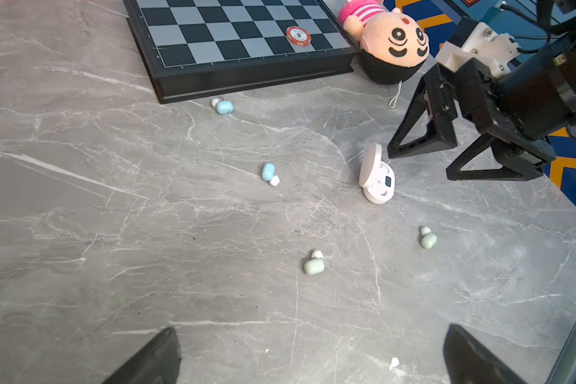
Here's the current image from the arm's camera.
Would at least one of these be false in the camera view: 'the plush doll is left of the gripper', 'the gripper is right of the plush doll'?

yes

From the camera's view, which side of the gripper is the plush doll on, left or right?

right

